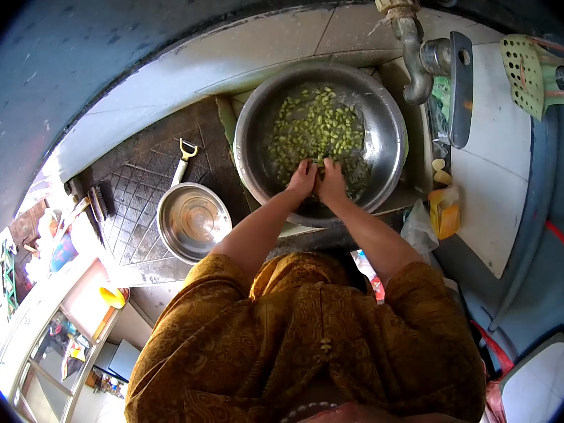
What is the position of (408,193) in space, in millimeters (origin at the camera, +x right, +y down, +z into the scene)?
(408, -60, 618)

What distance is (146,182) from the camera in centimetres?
56.6

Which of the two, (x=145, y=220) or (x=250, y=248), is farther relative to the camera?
(x=145, y=220)

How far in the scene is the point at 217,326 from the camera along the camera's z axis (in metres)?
0.189

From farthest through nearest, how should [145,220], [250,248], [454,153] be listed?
[145,220] > [454,153] > [250,248]

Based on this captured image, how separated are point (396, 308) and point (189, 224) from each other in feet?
1.815

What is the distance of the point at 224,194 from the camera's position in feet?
1.829

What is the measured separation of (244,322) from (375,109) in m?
0.506

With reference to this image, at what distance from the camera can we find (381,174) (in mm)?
505

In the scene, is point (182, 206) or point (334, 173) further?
point (182, 206)

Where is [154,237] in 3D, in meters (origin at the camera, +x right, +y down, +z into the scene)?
(-0.413, 0.081, 0.613)

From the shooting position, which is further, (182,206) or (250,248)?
(182,206)

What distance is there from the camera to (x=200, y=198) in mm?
558

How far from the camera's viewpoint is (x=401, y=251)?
0.347 metres

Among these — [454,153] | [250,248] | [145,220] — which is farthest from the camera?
[145,220]

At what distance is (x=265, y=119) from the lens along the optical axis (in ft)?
1.603

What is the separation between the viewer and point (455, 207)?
1.350 ft

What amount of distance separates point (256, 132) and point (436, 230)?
0.521 metres

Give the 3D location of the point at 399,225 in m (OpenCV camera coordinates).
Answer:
(0.316, 0.035, 0.526)

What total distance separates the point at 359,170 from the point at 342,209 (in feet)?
0.555

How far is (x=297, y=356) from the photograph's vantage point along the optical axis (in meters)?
0.185

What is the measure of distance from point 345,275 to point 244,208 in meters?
0.303

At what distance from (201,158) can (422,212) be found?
59.2 cm
